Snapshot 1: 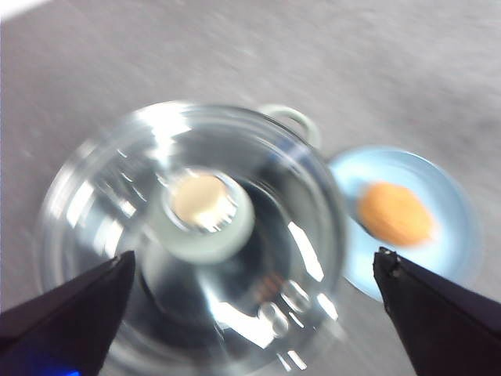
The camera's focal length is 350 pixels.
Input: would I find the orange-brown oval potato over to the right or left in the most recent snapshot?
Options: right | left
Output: right
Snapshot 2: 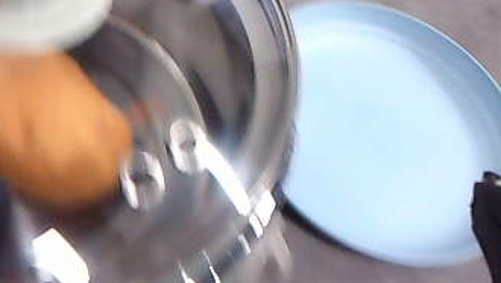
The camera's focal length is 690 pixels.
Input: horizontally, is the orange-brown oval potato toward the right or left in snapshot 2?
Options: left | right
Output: left
